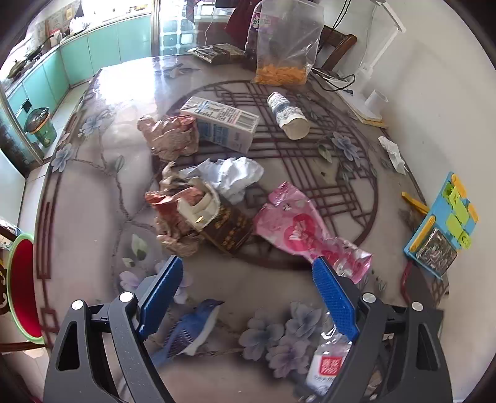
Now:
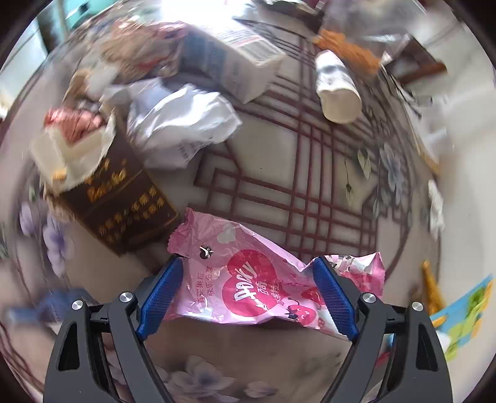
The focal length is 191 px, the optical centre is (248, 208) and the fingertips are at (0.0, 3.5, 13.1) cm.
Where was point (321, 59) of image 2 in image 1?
[271, 102]
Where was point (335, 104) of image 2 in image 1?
[293, 129]
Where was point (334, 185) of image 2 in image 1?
[314, 176]
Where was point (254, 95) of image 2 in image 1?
[249, 146]
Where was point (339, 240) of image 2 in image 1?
[332, 204]
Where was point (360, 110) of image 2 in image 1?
[309, 124]
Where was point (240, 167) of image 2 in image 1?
[264, 190]
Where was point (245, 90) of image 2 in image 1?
[245, 146]
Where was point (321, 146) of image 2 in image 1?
[297, 158]
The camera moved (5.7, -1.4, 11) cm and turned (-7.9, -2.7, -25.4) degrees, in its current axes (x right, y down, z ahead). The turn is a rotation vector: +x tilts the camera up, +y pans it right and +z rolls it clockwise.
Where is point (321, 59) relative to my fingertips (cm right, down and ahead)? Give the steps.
Match in image 1: (271, 102)
Lens distortion: too large to triangulate
Depth by eye ~ 16.7 cm
Right of the camera ~ 8.8 cm
Down from the camera ~ -18.2 cm
From the fingertips = (right, down, depth) - fingertips = (8.8, -18.2, 16.7) - (0.0, 3.5, 13.1) = (8.8, -21.7, 3.6) cm
Would closing now pinch that exact spot? no
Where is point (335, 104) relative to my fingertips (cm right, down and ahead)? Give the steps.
Match in image 1: (293, 129)
Lens distortion: too large to triangulate
Depth by eye ~ 16.5 cm
Right of the camera ~ 9.3 cm
Down from the camera ~ -11.1 cm
From the fingertips = (right, down, depth) - fingertips = (9.3, -11.1, 16.5) - (0.0, 3.5, 13.1) = (9.3, -14.6, 3.4) cm
Would closing now pinch that exact spot? no
